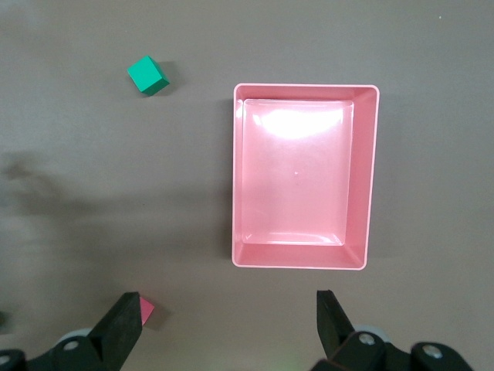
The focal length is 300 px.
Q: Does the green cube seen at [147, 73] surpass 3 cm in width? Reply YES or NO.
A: YES
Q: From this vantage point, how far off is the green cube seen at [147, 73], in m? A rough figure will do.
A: 0.55
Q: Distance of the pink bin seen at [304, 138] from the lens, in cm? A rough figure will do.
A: 60
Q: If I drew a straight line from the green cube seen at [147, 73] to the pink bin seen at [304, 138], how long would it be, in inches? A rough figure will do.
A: 13
